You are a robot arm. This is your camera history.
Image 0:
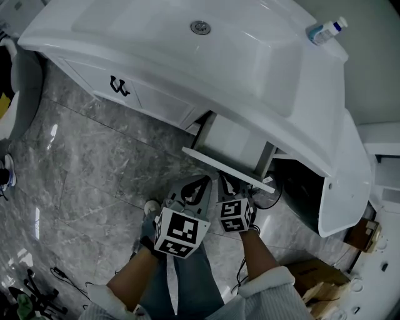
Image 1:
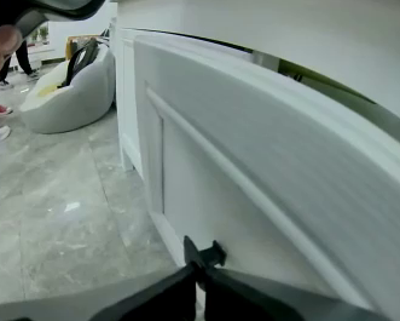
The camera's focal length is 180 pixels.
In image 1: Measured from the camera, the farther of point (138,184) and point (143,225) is point (138,184).
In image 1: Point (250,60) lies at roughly 196 millimetres from the camera.
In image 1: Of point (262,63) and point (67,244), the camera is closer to point (262,63).
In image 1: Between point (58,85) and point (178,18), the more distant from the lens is point (58,85).
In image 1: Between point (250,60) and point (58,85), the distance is 1872 millimetres.
